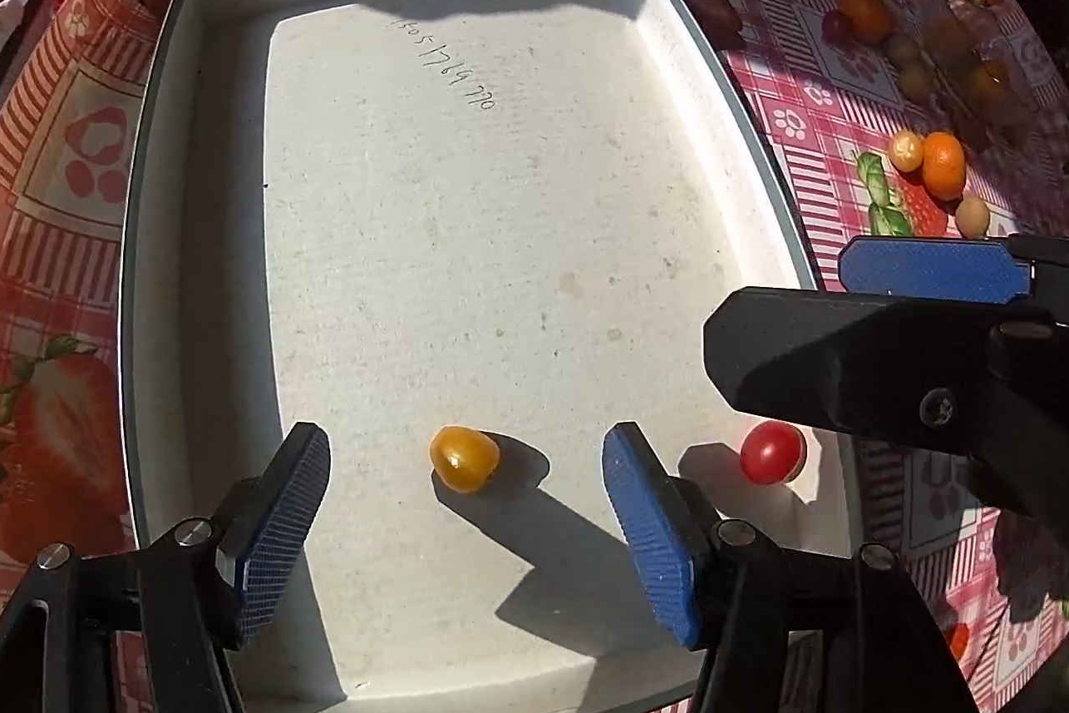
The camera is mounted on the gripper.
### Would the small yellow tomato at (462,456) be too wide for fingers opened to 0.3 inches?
yes

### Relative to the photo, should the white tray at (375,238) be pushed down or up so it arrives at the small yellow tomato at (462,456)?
down

